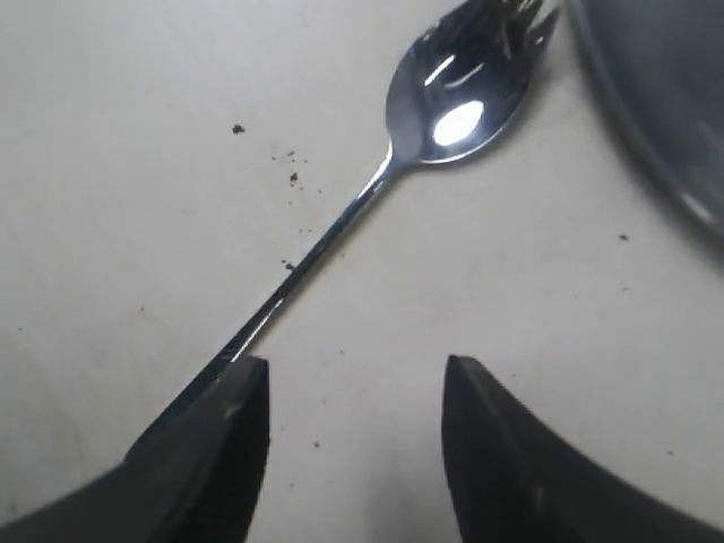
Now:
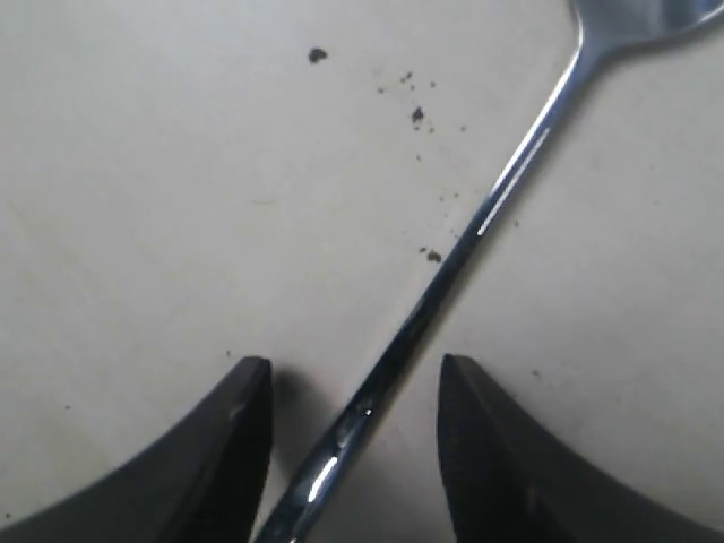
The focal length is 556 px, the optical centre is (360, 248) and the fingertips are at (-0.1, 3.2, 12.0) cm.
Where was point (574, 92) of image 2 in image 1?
[385, 181]
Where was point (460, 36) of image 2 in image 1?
[326, 136]
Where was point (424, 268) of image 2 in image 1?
[283, 272]
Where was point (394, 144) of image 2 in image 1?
[276, 192]
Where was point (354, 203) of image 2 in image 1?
[245, 224]
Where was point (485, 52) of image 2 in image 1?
[339, 148]
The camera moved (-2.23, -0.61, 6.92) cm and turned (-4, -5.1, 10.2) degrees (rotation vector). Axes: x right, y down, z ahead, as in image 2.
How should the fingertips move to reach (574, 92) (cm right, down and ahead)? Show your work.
In image 1: (385, 181)
Lens distortion: small
Without the rotation = (385, 181) rotated by (4, 5.1, -10.2) degrees = (419, 133)
Shift in x = 419 - 574 = -155 px
Pixels from centre = 419 - 360 = 59 px
Depth = (focal length * move right - pixels from centre * move ahead) / shift = (556 * (-2.23) - 59 * 6.92) / (-155) = (-1239.88 - 408.28) / (-155) = -1648.16 / (-155) = 10.6 cm
Right of the camera = (x - centre x) * depth / focal length = (574 - 360) * 10.6 / 556 = 4.1 cm
Down from the camera = (y - centre y) * depth / focal length = (92 - 248) * 10.6 / 556 = -3.0 cm
From the fingertips = (right, down, depth) - fingertips = (4.1, -3.0, 10.6) - (-0.1, 3.2, 12.0) = (4.2, -6.2, -1.4) cm
Is that point where the fingertips would close? no
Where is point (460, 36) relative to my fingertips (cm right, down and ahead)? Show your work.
In image 1: (326, 136)
Lens distortion: small
Without the rotation = (326, 136) rotated by (4, 5.1, -10.2) degrees = (352, 99)
Shift in x = 352 - 460 = -108 px
Pixels from centre = 352 - 360 = -8 px
Depth = (focal length * move right - pixels from centre * move ahead) / shift = (556 * (-2.23) - (-8) * 6.92) / (-108) = (-1239.88 - (-55.36)) / (-108) = -1184.52 / (-108) = 11.0 cm
Right of the camera = (x - centre x) * depth / focal length = (460 - 360) * 11.0 / 556 = 2.0 cm
Down from the camera = (y - centre y) * depth / focal length = (36 - 248) * 11.0 / 556 = -4.2 cm
From the fingertips = (right, down, depth) - fingertips = (2.0, -4.2, 11.0) - (-0.1, 3.2, 12.0) = (2.1, -7.4, -1.0) cm
Is that point where the fingertips would close? no
